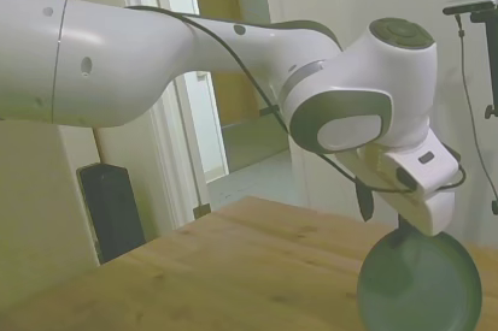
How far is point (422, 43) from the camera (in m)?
0.479
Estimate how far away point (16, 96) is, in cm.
36.7
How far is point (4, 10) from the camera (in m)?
0.354
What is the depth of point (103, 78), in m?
0.380
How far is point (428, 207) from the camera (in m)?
0.560
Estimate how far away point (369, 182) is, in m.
0.660
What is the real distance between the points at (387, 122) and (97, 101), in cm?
28.2
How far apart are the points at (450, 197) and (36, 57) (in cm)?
45.0
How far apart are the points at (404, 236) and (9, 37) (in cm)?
51.4
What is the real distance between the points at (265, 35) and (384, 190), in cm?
25.7
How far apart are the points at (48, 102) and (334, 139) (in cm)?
26.2
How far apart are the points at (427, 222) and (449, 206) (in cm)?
3.2
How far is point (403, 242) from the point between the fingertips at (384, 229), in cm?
5.3
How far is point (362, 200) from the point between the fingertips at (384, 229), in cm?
5.8
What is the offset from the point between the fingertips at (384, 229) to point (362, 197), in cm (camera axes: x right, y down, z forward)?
-3.5, -5.0, -1.3
